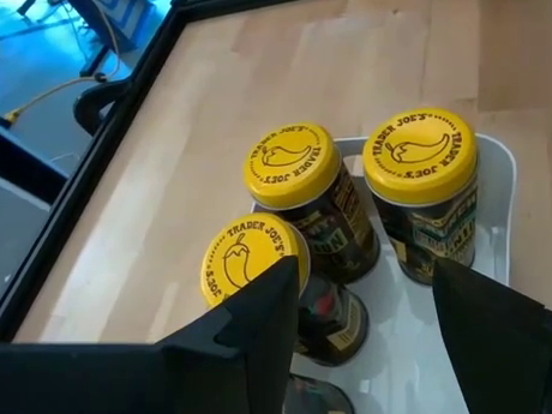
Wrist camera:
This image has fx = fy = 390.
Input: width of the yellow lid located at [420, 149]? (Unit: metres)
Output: That'd be about 0.046 m.
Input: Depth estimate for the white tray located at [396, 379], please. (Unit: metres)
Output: I'd estimate 0.223 m.
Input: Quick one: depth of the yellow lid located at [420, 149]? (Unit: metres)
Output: The depth is 0.166 m.
